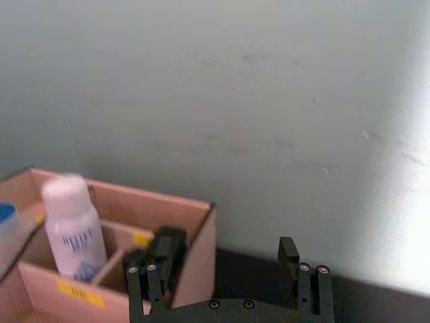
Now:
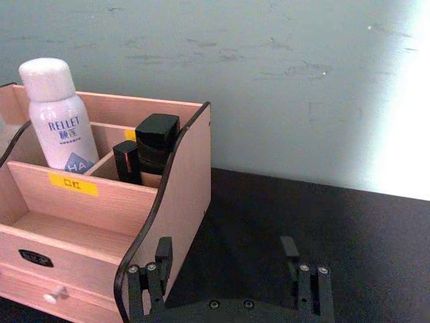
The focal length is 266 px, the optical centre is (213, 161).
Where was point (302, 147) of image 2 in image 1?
[305, 233]
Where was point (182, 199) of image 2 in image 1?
hidden
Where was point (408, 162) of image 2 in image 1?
[412, 256]
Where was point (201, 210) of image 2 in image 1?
hidden
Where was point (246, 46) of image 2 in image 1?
[251, 142]
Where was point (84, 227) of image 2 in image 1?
out of view
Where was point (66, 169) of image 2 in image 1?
[74, 276]
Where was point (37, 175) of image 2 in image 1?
[47, 281]
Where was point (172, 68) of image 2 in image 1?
[181, 155]
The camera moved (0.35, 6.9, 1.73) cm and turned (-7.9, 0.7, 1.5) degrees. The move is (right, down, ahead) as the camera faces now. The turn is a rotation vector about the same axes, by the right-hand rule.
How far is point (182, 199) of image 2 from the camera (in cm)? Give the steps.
Same point in image 1: hidden, so can't triangulate
Estimated depth ~ 24.4 cm
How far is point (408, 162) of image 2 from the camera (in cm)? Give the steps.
Same point in image 1: (412, 256)
Lens distortion: small
Without the rotation = (412, 256) rotated by (7.9, -0.7, -1.5) degrees = (402, 211)
Disparity in y = 211 - 162 = 49 px
Pixels from centre = 211 - 161 = 50 px
Depth = (focal length * move down - pixels from centre * move ahead) / disparity = (266 * 6.9 - 50 * 1.73) / 49 = (1835.4 - 86.5) / 49 = 1748.9 / 49 = 35.7 cm
